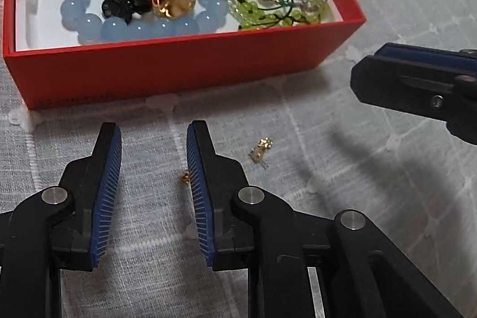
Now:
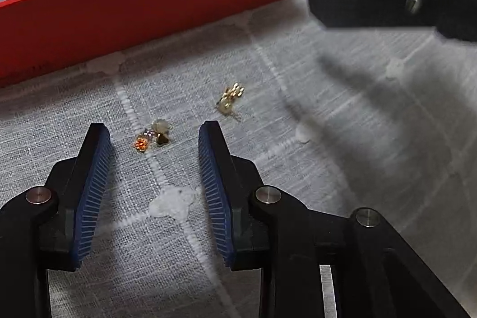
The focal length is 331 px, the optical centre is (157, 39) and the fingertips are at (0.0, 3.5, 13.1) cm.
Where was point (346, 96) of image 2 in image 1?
[350, 161]
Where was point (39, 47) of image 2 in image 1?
[117, 81]
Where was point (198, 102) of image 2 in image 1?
[235, 148]
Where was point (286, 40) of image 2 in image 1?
[311, 106]
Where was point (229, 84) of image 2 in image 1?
[262, 137]
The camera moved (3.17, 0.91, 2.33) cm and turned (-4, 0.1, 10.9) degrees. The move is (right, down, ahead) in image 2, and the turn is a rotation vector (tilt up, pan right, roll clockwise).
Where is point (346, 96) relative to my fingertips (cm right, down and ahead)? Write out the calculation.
In image 1: (350, 161)
Lens distortion: too large to triangulate
Depth ≈ 14.7 cm
Right of the camera ≈ 9.6 cm
Down from the camera ≈ 2.9 cm
From the fingertips = (right, down, depth) - fingertips = (9.6, 2.9, 14.7) - (0.0, 3.5, 13.1) = (9.6, -0.6, 1.6) cm
Would the fingertips close on that exact spot? no
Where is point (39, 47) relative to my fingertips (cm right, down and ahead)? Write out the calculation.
In image 1: (117, 81)
Lens distortion: small
Corrected for the turn = (117, 81) rotated by (4, -0.1, -10.9) degrees = (123, 65)
Parallax in x = 123 - 39 = 84 px
Pixels from centre = 123 - 157 = -34 px
Depth = (focal length × move right - pixels from centre × move ahead) / parallax = (331 × 3.17 - (-34) × 2.33) / 84 = (1049.27 - (-79.22)) / 84 = 1128.49 / 84 = 13.4 cm
Right of the camera ≈ -5.0 cm
Down from the camera ≈ 0.3 cm
From the fingertips = (right, down, depth) - fingertips = (-5.0, 0.3, 13.4) - (0.0, 3.5, 13.1) = (-5.0, -3.2, 0.3) cm
Would the fingertips close on that exact spot? no
